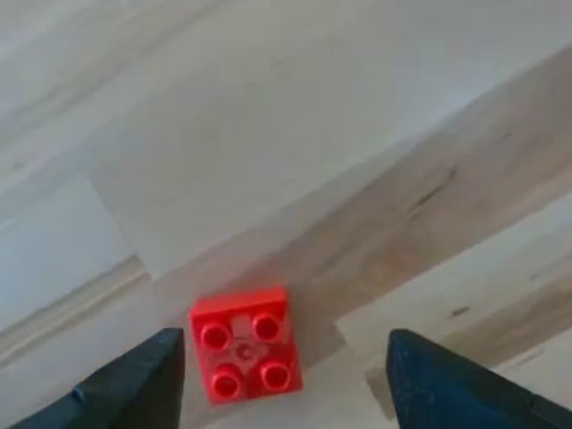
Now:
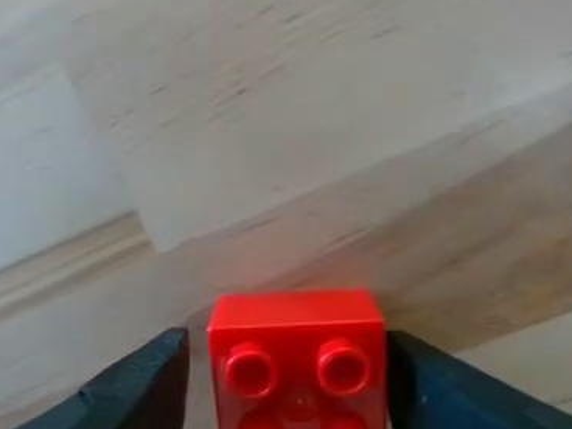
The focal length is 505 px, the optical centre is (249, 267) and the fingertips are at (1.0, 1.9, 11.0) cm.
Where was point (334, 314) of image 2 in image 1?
[260, 298]
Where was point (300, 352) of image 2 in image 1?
[242, 321]
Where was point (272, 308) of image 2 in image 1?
[225, 300]
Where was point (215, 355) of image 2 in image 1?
[195, 330]
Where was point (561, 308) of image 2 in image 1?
[397, 282]
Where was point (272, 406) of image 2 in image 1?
[232, 356]
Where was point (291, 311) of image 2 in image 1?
[236, 300]
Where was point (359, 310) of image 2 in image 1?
[275, 295]
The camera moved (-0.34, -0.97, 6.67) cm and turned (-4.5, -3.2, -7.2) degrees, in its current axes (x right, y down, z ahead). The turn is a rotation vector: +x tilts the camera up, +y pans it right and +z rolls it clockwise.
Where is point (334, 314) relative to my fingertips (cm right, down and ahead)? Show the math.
Match in image 1: (260, 298)
Lens distortion: small
Without the rotation = (260, 298) rotated by (4.5, 3.2, 7.2) degrees = (287, 261)
Parallax in y = 261 - 314 = -53 px
Pixels from centre = 261 - 267 = -6 px
Depth = (focal length * move down - pixels from centre * move ahead) / parallax = (505 * (-0.97) - (-6) * 6.67) / (-53) = (-489.85 - (-40.02)) / (-53) = -449.83 / (-53) = 8.5 cm
Right of the camera = (x - centre x) * depth / focal length = (334 - 249) * 8.5 / 505 = 1.4 cm
Down from the camera = (y - centre y) * depth / focal length = (314 - 267) * 8.5 / 505 = 0.8 cm
From the fingertips = (right, down, depth) - fingertips = (1.4, 0.8, 8.5) - (1.0, 1.9, 11.0) = (0.4, -1.1, -2.5) cm
Between the fingers? no
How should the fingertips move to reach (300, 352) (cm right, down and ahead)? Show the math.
Match in image 1: (242, 321)
Lens distortion: small
Without the rotation = (242, 321) rotated by (4.5, 3.2, 7.2) degrees = (266, 282)
Parallax in y = 282 - 352 = -70 px
Pixels from centre = 282 - 267 = 15 px
Depth = (focal length * move down - pixels from centre * move ahead) / parallax = (505 * (-0.97) - 15 * 6.67) / (-70) = (-489.85 - 100.05) / (-70) = -589.9 / (-70) = 8.4 cm
Right of the camera = (x - centre x) * depth / focal length = (300 - 249) * 8.4 / 505 = 0.8 cm
Down from the camera = (y - centre y) * depth / focal length = (352 - 267) * 8.4 / 505 = 1.4 cm
From the fingertips = (right, down, depth) - fingertips = (0.8, 1.4, 8.4) - (1.0, 1.9, 11.0) = (-0.2, -0.5, -2.6) cm
Between the fingers? maybe
